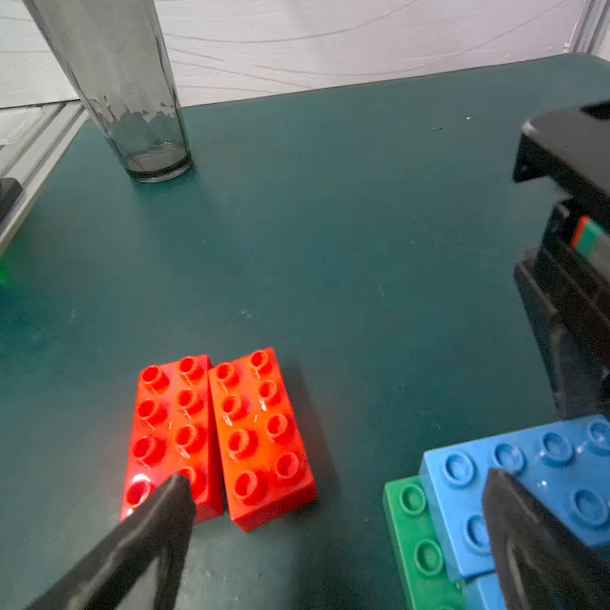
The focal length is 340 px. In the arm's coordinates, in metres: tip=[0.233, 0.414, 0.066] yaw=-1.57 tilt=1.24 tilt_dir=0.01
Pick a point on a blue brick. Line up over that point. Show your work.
Blue brick: at (573, 462)
Where the gripper would land: (327, 548)
Offset right in the picture ≈ 0.083 m
Offset up in the picture ≈ 0.015 m
Picture right, in the arm's axes = (cos(yaw), sin(yaw)) = (cos(-1.57), sin(-1.57)) = (0.001, -1.000)
Picture up, in the arm's axes = (-sin(yaw), cos(yaw)) = (1.000, 0.001)
Move = offset right × picture right + offset up × picture up = 0.083 × (0.001, -1.000) + 0.015 × (1.000, 0.001) = (0.015, -0.083) m
New position = tip + move = (0.233, 0.414) + (0.015, -0.083) = (0.248, 0.331) m
Distance to move = √(0.015² + (-0.083)²) = 0.084 m
Already lined up (within 0.02 m)? 0.084 ≥ 0.02, so no
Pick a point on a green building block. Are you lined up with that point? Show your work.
Green building block: at (424, 568)
Where the gripper would land: (327, 548)
Offset right in the picture ≈ 0.033 m
Offset up in the picture ≈ -0.009 m
Picture right, in the arm's axes = (cos(yaw), sin(yaw)) = (cos(-1.57), sin(-1.57)) = (0.001, -1.000)
Picture up, in the arm's axes = (-sin(yaw), cos(yaw)) = (1.000, 0.001)
Move = offset right × picture right + offset up × picture up = 0.033 × (0.001, -1.000) + (-0.009) × (1.000, 0.001) = (-0.009, -0.033) m
New position = tip + move = (0.233, 0.414) + (-0.009, -0.033) = (0.224, 0.381) m
Distance to move = √((-0.009)² + (-0.033)²) = 0.034 m
Lined up (within 0.02 m)? 0.034 ≥ 0.02, so no
